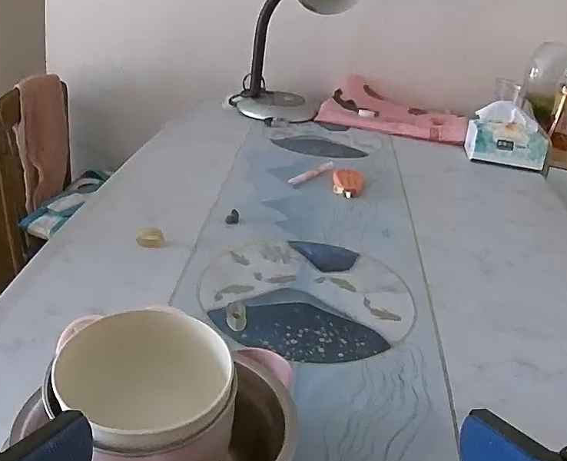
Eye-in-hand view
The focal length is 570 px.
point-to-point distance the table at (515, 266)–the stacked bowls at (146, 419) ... 0.6 m
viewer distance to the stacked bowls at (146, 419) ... 0.3 m
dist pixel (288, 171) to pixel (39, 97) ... 0.8 m
